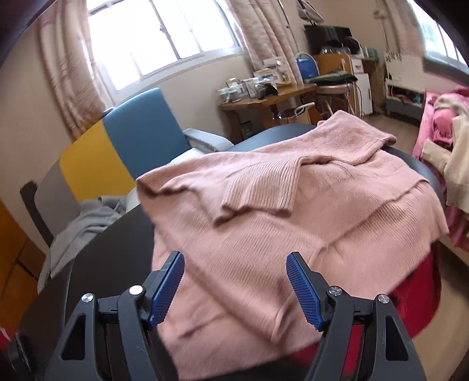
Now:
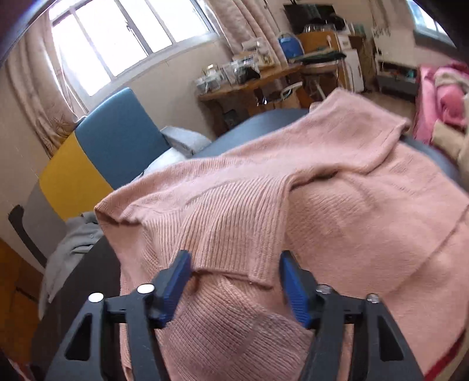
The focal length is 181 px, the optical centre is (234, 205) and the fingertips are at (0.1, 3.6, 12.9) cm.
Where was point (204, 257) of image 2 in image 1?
[247, 198]
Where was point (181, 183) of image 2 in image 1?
[219, 166]
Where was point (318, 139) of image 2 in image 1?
[321, 146]
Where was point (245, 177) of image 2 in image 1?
[272, 159]
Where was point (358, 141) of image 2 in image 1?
[350, 148]
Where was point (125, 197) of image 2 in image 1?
[167, 173]
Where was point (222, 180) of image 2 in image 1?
[256, 162]
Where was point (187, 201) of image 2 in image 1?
[227, 175]
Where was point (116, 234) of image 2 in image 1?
[153, 203]
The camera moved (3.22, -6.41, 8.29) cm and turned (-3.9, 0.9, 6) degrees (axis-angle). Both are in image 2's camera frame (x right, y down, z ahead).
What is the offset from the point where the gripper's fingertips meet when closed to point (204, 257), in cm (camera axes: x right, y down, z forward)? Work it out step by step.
In image 1: (247, 198)
Lens distortion: small
Corrected for the turn = (247, 198) rotated by (3.9, -0.9, -6) degrees = (243, 184)
Disparity in y = 184 - 257 = -73 px
Pixels from centre = 184 - 205 = -21 px
Depth = (focal length * move down - pixels from centre * move ahead) / disparity = (181 * (-6.41) - (-21) * 8.29) / (-73) = (-1160.21 - (-174.09)) / (-73) = -986.12 / (-73) = 13.5 cm
Right of the camera = (x - centre x) * depth / focal length = (204 - 234) * 13.5 / 181 = -2.2 cm
Down from the camera = (y - centre y) * depth / focal length = (257 - 205) * 13.5 / 181 = 3.9 cm
Offset = (right, down, depth) - fingertips = (-2.2, 3.9, 13.5) - (0.1, 3.6, 12.9) = (-2.3, 0.3, 0.6) cm
Would the fingertips close on that exact spot? maybe
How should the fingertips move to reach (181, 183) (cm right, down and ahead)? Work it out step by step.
In image 1: (219, 166)
Lens distortion: small
Corrected for the turn = (219, 166) rotated by (3.9, -0.9, -6) degrees = (211, 155)
Disparity in x = 211 - 181 = 30 px
Pixels from centre = 211 - 234 = -23 px
Depth = (focal length * move right - pixels from centre * move ahead) / disparity = (181 * 3.22 - (-23) * 8.29) / 30 = (582.82 - (-190.67)) / 30 = 773.49 / 30 = 25.8 cm
Right of the camera: about -7.7 cm
Down from the camera: about -3.3 cm
Offset = (right, down, depth) - fingertips = (-7.7, -3.3, 25.8) - (0.1, 3.6, 12.9) = (-7.8, -6.9, 12.9) cm
Would the fingertips close on that exact spot? no
